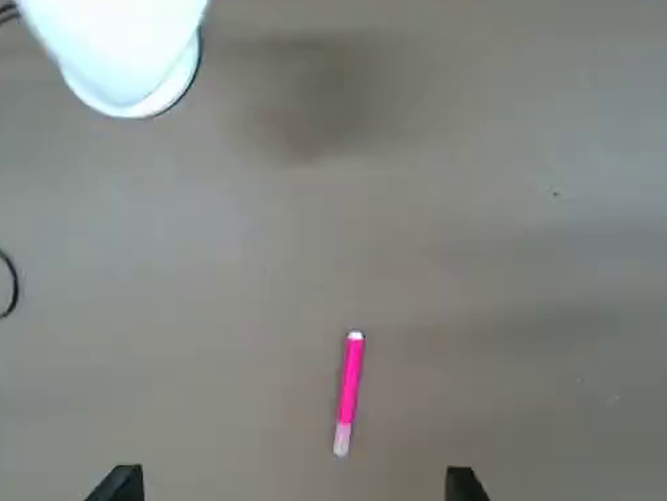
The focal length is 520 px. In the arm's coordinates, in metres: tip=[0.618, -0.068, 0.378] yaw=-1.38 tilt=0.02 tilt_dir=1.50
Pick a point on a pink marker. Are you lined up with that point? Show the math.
Pink marker: at (354, 347)
Going straight down, the gripper lands at: (330, 312)
Offset right in the image ≈ 0.024 m
Offset up in the image ≈ -0.035 m
Image right, in the arm's axes = (cos(yaw), sin(yaw)) = (cos(-1.38), sin(-1.38)) = (0.190, -0.982)
Image up, in the arm's axes = (-sin(yaw), cos(yaw)) = (0.982, 0.190)
Move = offset right · image right + offset up · image up = 0.024 · (0.190, -0.982) + (-0.035) · (0.982, 0.190) = (-0.030, -0.030) m
Target = tip + move = (0.618, -0.068) + (-0.030, -0.030) = (0.588, -0.098) m
Length of the move = √((-0.030)² + (-0.030)²) = 0.042 m
Lined up (within 0.02 m)? 0.042 ≥ 0.02, so no
